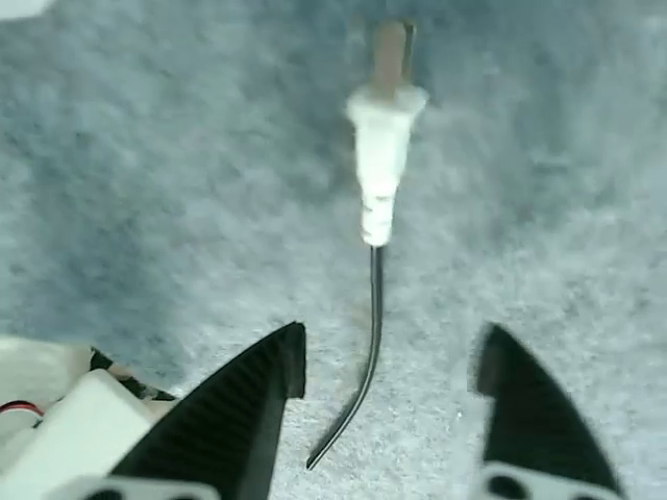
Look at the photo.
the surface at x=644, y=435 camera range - 15.6 centimeters
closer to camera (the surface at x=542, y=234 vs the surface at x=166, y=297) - the surface at x=542, y=234
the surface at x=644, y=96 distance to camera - 10.4 centimeters
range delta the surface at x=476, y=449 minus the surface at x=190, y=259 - 2.4 centimeters
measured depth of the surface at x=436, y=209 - 12.9 centimeters
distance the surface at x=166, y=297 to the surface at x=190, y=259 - 2.1 centimeters
